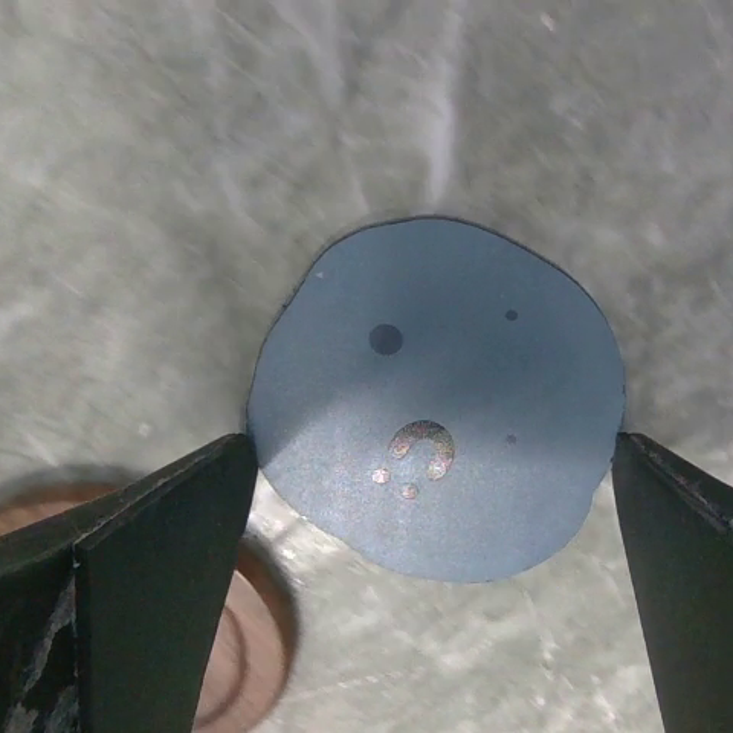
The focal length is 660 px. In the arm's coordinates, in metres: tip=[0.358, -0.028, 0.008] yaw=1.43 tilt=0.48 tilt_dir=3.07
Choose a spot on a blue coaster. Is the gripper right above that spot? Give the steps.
Blue coaster: at (442, 367)
Going straight down, the gripper lands at: (432, 444)
Offset right in the image: about 0.002 m
Offset up in the image: about 0.019 m
Image right, in the arm's axes = (cos(yaw), sin(yaw)) = (cos(1.43), sin(1.43)) = (0.140, 0.990)
Image up, in the arm's axes = (-sin(yaw), cos(yaw)) = (-0.990, 0.140)
Move = offset right * image right + offset up * image up = 0.002 * (0.140, 0.990) + 0.019 * (-0.990, 0.140) = (-0.019, 0.005) m
Goal = tip + move = (0.358, -0.028) + (-0.019, 0.005) = (0.339, -0.023) m
Length of the move = sqrt((-0.019)^2 + 0.005^2) = 0.01965 m
Lined up (within 0.02 m)? 0.01965 < 0.02, so yes
